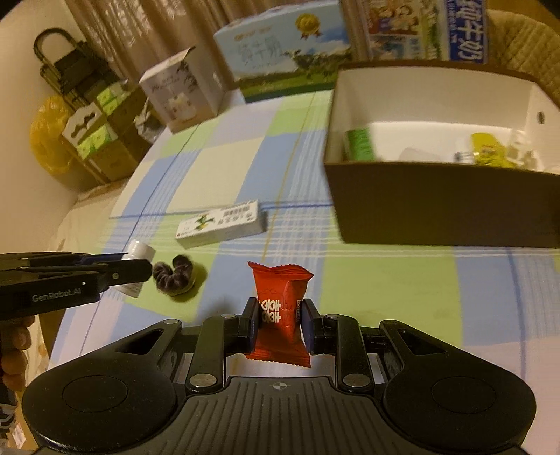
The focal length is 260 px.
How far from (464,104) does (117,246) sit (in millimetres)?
667

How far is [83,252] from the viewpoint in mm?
989

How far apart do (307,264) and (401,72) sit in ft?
1.033

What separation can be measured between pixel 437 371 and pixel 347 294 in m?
0.208

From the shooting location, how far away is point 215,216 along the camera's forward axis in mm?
351

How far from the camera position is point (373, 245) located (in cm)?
28.0

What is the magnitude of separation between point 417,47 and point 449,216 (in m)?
0.446

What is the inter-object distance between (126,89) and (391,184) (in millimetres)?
1574

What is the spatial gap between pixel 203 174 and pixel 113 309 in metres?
0.287

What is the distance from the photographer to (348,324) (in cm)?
8.9

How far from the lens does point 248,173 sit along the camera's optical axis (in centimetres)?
41.9

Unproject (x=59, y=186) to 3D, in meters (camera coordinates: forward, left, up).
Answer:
(1.235, 1.441, 0.372)

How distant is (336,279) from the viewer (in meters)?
0.273

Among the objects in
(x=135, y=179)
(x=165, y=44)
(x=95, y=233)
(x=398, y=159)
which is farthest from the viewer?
(x=165, y=44)

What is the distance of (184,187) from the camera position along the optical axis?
46.2 cm

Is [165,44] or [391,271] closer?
[391,271]

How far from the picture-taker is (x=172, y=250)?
14.94 inches

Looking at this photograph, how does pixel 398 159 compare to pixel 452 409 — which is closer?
pixel 452 409

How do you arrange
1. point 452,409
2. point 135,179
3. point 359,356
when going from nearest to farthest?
point 452,409, point 359,356, point 135,179

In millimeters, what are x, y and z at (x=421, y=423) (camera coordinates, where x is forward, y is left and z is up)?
(39, -30, -38)

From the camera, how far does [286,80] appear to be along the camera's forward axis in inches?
19.73

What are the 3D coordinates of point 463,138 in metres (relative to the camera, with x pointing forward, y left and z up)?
(0.284, -0.260, 0.148)

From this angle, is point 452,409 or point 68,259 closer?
point 452,409
